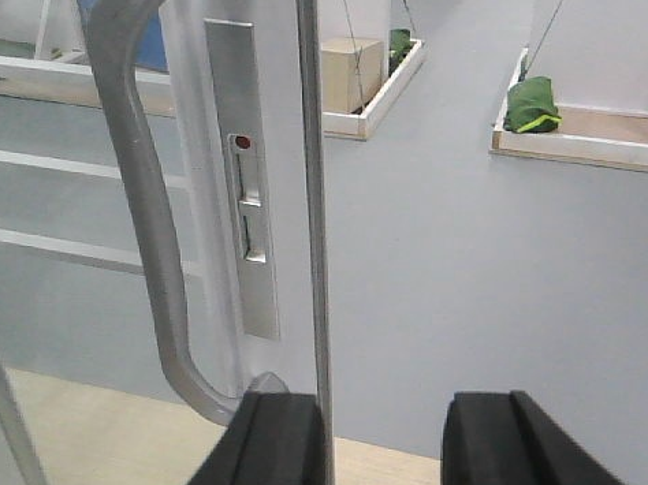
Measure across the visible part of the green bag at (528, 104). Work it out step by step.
Real size ≈ 17.4 cm
Opposite edges: (507, 106), (554, 103)
Size in the image = √((554 − 507)² + (106 − 103)²) = 47 px
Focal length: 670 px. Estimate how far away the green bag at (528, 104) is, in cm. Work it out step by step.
Depth = focal length × real size / size in the image = 670 × 17.4 / 47 = 248.0 cm
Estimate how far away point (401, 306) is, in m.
1.763
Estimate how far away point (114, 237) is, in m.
0.468
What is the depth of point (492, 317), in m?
1.743
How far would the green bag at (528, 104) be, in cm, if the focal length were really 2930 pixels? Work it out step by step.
Depth = focal length × real size / size in the image = 2930 × 17.4 / 47 = 1084.7 cm
